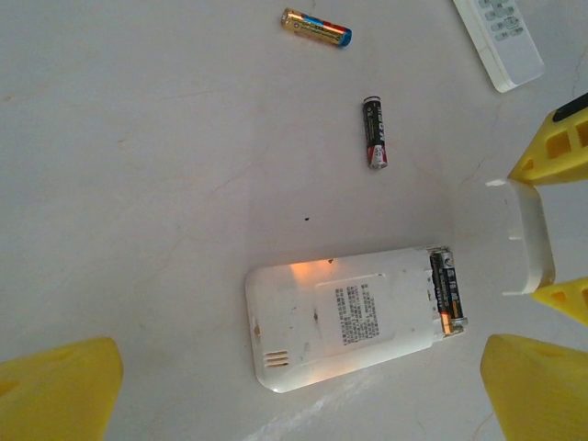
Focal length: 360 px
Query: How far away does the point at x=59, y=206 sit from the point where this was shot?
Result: ~14.1 cm
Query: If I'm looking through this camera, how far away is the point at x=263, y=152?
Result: ~18.4 cm
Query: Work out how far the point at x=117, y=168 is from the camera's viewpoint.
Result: ~15.3 cm
